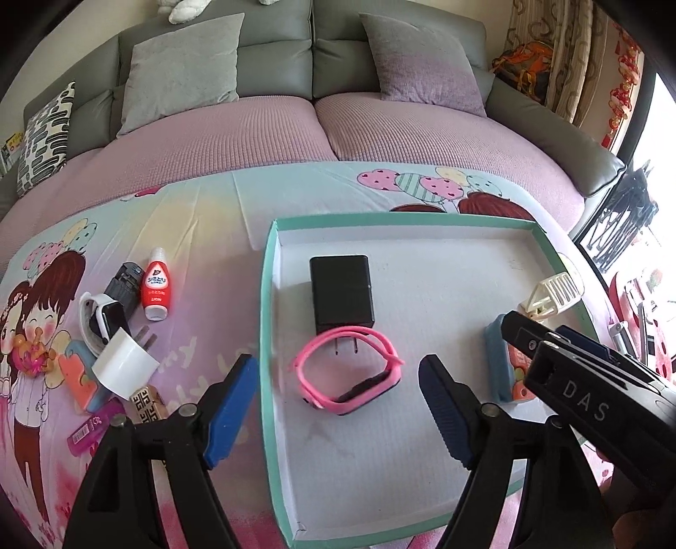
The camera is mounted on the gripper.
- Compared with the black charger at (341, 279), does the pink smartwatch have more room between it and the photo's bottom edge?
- No.
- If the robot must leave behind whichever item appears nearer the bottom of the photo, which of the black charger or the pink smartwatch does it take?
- The black charger.
